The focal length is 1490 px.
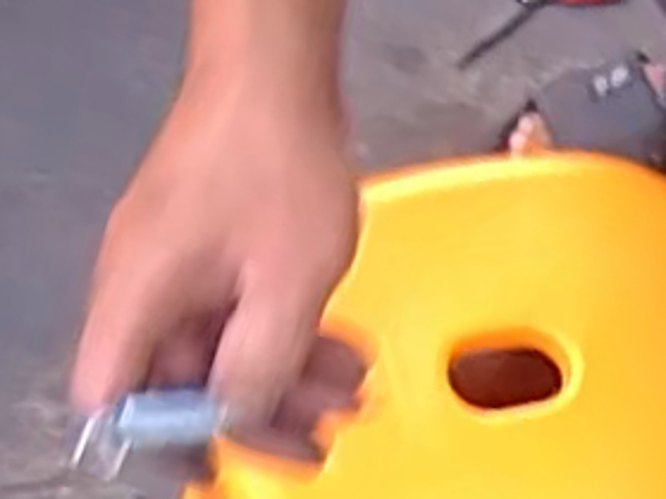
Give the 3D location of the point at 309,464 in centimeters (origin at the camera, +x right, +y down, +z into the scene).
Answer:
(-0.7, 6.5, 45.0)

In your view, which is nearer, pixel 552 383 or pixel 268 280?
pixel 268 280

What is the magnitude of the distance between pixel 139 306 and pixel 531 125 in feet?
2.060

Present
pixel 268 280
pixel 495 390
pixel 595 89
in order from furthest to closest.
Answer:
pixel 595 89 → pixel 495 390 → pixel 268 280

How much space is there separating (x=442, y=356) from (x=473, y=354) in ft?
0.055

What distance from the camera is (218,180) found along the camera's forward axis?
404 mm

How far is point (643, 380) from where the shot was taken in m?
0.719

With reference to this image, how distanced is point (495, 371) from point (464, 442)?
4.2 centimetres

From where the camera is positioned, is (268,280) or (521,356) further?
(521,356)

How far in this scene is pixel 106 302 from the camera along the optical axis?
419 mm

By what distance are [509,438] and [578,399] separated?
4.1 centimetres

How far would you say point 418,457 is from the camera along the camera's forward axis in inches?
27.22

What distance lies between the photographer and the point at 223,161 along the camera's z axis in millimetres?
405

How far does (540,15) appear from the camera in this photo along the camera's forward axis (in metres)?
1.087

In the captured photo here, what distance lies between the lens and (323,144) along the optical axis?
1.354ft

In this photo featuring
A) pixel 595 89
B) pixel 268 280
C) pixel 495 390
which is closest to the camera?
pixel 268 280

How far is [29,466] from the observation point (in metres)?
0.888

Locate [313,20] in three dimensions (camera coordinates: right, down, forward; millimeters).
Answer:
(-5, -64, 418)

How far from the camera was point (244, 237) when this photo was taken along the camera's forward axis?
1.326 ft

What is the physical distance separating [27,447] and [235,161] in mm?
537

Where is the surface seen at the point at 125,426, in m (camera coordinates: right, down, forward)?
(-0.057, 0.049, 0.411)
